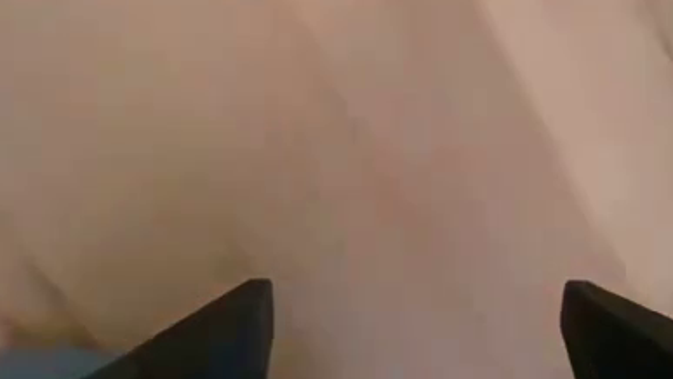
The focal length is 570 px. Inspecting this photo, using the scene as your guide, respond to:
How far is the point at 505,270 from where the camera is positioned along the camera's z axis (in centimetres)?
17.4

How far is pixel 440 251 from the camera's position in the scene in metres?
0.172

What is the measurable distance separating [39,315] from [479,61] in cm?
14.9

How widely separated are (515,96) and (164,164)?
106 mm

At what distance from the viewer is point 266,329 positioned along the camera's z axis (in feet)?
0.312

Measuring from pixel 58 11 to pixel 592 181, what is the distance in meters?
0.163

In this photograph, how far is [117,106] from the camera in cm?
16.2

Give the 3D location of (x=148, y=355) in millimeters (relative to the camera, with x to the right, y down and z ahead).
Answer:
(-23, 21, 71)

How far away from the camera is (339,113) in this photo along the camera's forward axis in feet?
0.543

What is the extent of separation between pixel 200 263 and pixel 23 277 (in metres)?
0.050

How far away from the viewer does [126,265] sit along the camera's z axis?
0.168 metres

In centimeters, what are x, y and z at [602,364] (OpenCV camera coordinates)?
(4.6, 3.0, 9.3)

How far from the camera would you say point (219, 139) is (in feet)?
0.540

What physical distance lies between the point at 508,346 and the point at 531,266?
27 millimetres

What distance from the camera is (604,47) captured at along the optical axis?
0.549ft

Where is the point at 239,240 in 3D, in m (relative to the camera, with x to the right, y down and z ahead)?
(-0.028, 0.015, 0.168)

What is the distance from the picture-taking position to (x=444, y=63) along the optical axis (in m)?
0.165
